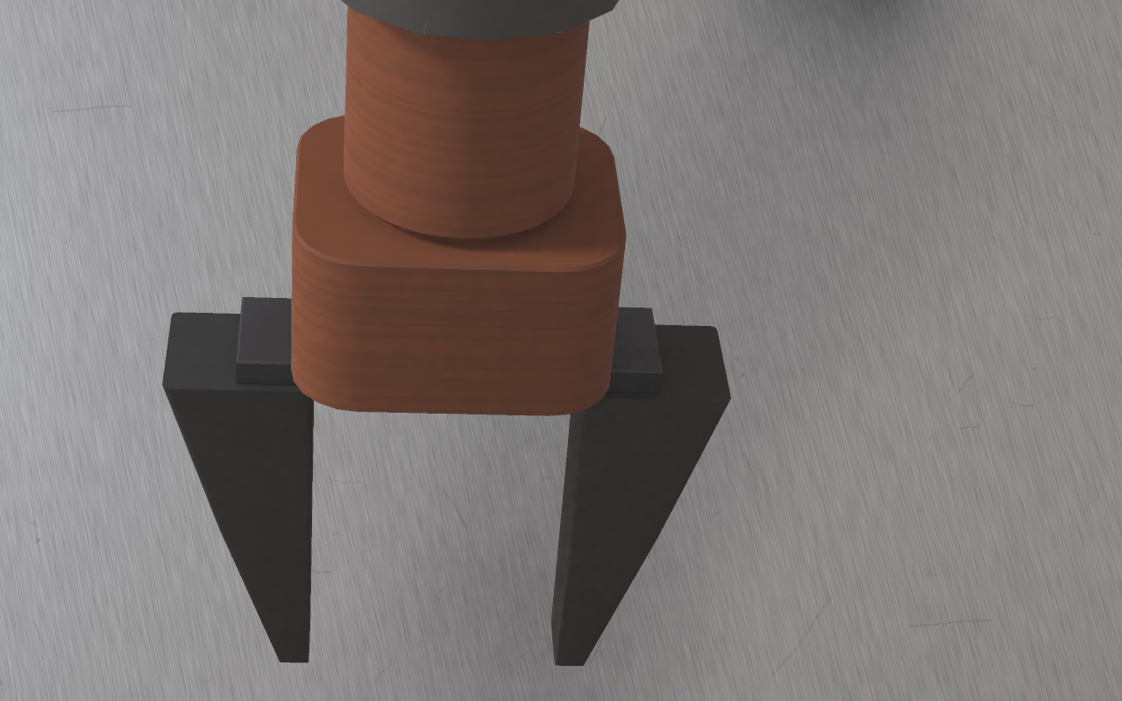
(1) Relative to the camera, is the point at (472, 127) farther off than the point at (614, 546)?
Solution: No
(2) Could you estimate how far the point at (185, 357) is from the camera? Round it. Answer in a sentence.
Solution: From the lens, the point at (185, 357) is about 18 inches away.
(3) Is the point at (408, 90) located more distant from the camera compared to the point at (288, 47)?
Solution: No
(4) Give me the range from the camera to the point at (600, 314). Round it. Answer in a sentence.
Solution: In this image, the depth of the point at (600, 314) is roughly 17 inches.
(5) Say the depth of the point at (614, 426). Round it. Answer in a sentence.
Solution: The distance from the camera to the point at (614, 426) is 18 inches.
